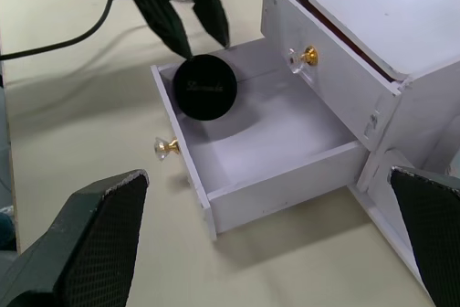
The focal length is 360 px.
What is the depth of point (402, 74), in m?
0.194
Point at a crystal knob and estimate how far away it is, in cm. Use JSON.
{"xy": [162, 146], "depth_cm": 27.2}
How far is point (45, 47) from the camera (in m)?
0.401
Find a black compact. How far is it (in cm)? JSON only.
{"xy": [203, 81], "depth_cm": 28.7}
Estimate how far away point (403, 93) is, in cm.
19.3
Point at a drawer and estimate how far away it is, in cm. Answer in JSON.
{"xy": [280, 150], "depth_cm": 29.5}
